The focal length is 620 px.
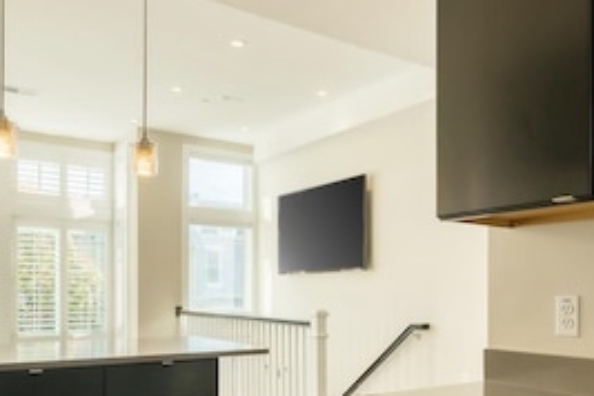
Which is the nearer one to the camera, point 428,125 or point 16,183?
point 428,125

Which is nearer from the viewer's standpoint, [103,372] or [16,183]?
[103,372]

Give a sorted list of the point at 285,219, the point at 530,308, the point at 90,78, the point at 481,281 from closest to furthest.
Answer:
the point at 530,308 → the point at 481,281 → the point at 90,78 → the point at 285,219

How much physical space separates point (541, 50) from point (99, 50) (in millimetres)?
3933

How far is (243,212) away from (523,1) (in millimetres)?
6178

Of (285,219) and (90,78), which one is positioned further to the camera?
(285,219)

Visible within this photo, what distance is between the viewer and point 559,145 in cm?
150

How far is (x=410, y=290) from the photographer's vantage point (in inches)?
194

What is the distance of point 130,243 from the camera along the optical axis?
728cm

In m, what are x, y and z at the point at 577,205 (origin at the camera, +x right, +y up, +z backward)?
(0.70, -0.03, -1.54)

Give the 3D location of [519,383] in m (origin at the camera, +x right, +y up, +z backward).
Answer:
(0.68, -0.57, -1.82)

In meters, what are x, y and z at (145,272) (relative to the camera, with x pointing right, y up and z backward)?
(-1.68, -0.88, -7.01)

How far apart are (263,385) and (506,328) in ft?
13.1

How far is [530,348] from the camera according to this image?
183 centimetres

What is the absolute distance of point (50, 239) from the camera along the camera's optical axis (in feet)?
24.4

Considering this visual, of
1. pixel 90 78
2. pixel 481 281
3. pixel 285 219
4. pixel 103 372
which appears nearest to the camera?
pixel 103 372

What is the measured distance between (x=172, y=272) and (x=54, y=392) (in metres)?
4.59

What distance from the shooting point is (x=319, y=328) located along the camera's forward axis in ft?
16.0

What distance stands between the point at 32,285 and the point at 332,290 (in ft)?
12.0

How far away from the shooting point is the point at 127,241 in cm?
739

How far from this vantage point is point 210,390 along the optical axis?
2.97 meters

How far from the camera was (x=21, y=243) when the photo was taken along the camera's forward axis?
725 cm

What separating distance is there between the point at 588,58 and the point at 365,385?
4.14 metres
